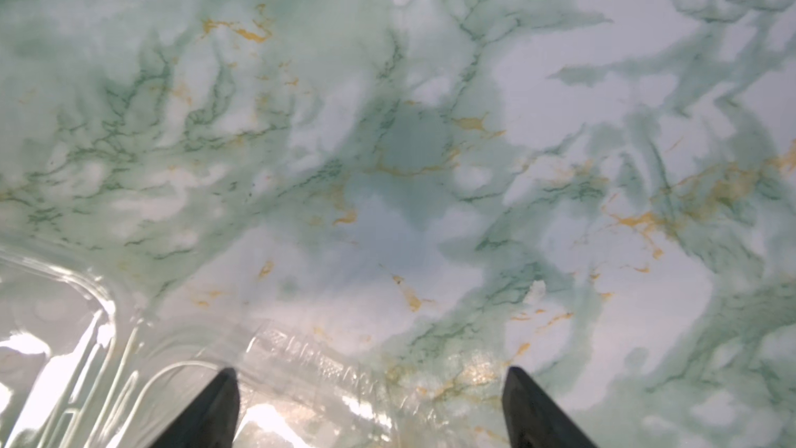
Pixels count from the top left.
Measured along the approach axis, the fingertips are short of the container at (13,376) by 1.3 in.
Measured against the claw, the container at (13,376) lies left.
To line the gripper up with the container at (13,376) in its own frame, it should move 5.7 in left and 1.7 in down.
